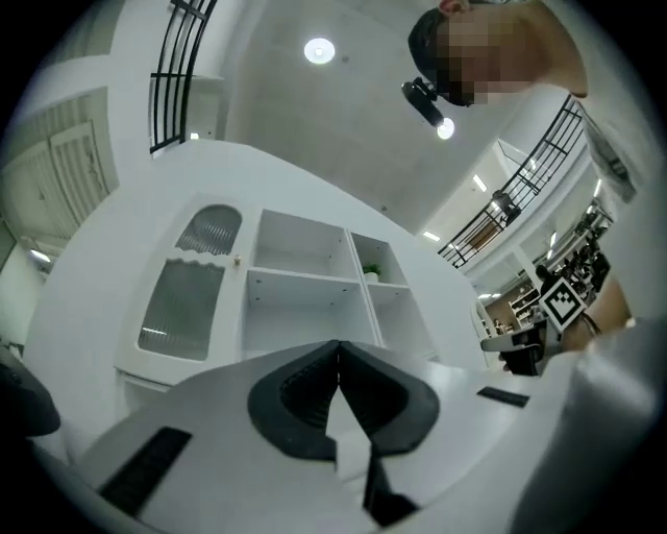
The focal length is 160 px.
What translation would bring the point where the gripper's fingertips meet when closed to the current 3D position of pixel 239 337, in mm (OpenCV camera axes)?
(-250, 127, 230)

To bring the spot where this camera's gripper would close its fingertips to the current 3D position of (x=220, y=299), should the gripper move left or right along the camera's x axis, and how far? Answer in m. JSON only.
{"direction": "left", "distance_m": 0.284}

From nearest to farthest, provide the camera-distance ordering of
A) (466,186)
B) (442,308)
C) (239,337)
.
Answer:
(239,337), (442,308), (466,186)

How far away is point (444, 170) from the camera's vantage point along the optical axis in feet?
10.815

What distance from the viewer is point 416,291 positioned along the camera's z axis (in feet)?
3.727

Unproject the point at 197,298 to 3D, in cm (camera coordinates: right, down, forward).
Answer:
(-32.9, 7.9, 30.1)

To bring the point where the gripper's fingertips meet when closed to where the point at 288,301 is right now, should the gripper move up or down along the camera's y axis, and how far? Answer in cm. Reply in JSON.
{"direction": "down", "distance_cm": 9.2}

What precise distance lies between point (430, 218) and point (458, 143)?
7.673ft

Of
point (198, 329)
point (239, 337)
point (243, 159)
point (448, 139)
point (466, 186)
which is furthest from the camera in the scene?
point (466, 186)

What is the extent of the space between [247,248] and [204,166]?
1335 millimetres

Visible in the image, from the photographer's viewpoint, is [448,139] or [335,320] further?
[448,139]

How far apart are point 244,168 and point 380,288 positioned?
159.4 cm

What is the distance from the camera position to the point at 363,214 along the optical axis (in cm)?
163.5

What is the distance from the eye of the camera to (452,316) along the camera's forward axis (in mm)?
1170

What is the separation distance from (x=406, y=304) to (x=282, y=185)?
137.2 cm

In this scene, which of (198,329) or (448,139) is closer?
(198,329)

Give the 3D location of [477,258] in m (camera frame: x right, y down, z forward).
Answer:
(3.443, -0.191, 3.037)

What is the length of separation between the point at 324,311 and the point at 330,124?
3.791 meters

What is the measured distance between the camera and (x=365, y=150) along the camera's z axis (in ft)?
10.464

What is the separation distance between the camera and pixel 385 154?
325.5 cm

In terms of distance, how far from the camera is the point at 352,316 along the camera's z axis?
0.588m

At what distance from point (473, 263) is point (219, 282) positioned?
15.205 ft

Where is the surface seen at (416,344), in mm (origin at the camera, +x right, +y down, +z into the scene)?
(352, 343, 600)

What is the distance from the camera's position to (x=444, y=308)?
118.8cm

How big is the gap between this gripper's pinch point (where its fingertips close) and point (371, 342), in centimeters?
41.7

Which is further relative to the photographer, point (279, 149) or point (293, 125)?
point (279, 149)

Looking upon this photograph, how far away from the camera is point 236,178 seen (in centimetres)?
107.0
